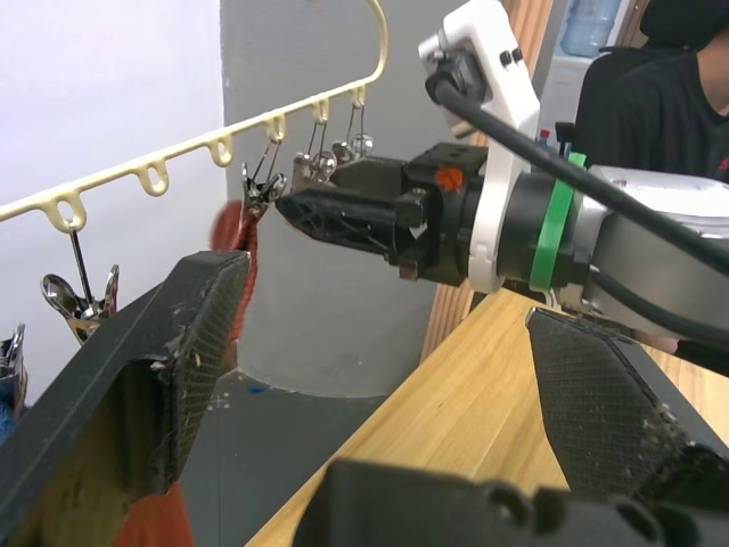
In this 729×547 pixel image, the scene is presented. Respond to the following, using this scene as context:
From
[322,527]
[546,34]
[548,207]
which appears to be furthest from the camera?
[546,34]

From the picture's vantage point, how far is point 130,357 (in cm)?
6.2

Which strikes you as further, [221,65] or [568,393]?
[221,65]

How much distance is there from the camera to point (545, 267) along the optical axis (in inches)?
7.03

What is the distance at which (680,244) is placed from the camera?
123mm

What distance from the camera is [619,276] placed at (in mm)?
170

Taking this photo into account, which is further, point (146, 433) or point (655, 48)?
point (655, 48)

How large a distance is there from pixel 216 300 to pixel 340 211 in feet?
0.42

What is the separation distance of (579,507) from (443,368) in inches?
15.87

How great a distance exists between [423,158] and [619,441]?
145 millimetres

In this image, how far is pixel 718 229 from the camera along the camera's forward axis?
0.504 ft

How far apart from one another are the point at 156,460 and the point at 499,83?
0.16m

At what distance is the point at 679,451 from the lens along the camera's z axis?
6.3 cm

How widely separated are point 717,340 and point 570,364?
0.11 metres

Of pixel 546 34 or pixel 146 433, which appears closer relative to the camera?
pixel 146 433

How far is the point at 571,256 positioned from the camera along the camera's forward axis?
175 mm

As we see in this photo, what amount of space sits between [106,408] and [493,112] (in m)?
0.16

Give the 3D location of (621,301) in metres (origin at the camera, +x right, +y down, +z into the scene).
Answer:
(0.099, 0.011, 0.171)

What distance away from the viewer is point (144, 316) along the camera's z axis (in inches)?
2.71

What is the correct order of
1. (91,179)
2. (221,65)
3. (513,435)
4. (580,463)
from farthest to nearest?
(221,65), (513,435), (91,179), (580,463)

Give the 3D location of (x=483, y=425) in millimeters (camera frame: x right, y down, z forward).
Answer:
(101, 131, 381)

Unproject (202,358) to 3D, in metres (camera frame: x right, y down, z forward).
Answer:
(-0.026, 0.014, 0.072)

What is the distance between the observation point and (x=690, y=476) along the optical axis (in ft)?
0.20
